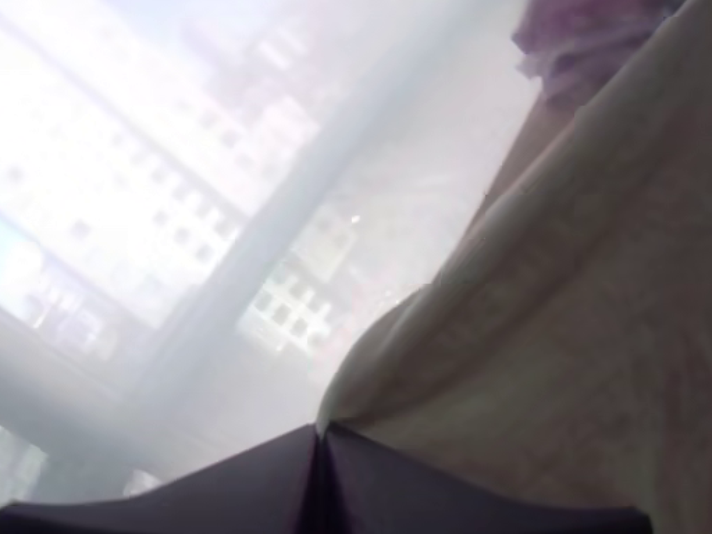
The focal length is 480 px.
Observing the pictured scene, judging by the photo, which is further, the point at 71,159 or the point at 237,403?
the point at 237,403

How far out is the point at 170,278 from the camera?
2.049 feet

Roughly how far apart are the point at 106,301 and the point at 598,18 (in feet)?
2.75

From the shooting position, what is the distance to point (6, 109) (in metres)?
0.48

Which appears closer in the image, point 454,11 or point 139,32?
point 139,32

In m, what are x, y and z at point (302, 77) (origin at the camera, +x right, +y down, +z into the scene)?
(-0.080, -0.302, 0.716)

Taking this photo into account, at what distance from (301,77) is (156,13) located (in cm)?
24.7

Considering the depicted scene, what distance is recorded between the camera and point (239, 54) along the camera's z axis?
0.66m

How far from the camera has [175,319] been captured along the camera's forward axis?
2.071 ft

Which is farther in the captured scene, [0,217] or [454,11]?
[454,11]

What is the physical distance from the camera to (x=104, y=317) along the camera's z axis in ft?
1.88

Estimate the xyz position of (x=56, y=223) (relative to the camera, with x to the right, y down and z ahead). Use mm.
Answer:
(-383, -65, 532)

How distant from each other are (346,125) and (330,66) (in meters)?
0.10

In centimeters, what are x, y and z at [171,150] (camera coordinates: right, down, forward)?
(-25.0, -16.5, 61.5)

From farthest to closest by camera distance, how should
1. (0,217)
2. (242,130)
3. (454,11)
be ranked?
(454,11) > (242,130) > (0,217)

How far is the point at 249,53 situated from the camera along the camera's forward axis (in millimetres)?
666

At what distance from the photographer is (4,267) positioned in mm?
493

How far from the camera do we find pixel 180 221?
2.059 feet

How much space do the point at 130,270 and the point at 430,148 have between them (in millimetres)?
548

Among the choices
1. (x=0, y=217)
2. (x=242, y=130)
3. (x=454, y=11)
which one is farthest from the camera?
(x=454, y=11)

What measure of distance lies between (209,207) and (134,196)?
10.9 cm

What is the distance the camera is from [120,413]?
1.926ft

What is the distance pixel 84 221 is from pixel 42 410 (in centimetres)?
26.2
